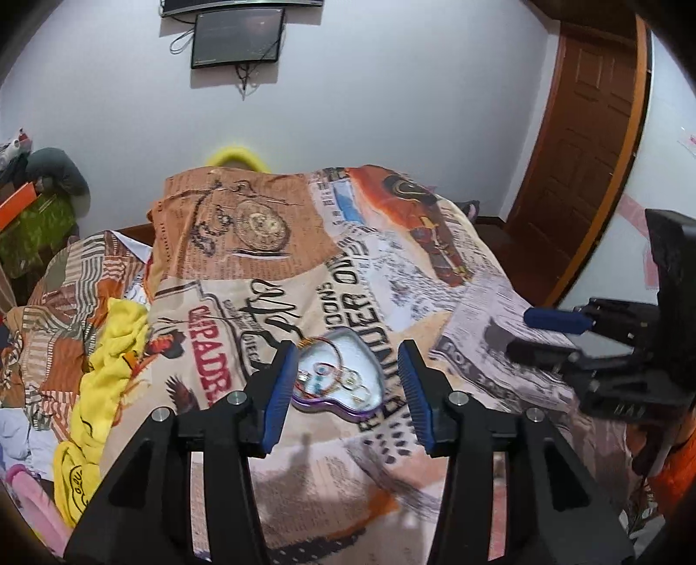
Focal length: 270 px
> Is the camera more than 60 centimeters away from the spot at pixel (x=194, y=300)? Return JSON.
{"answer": false}
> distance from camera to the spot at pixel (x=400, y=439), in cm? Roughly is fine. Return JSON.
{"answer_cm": 21}
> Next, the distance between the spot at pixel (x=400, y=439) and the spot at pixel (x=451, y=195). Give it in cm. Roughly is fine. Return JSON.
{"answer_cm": 184}
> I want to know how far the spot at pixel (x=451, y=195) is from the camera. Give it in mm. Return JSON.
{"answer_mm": 1745}
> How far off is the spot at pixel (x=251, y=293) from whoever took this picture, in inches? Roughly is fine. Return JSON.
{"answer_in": 17}
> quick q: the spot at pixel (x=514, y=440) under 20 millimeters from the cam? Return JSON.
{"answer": false}
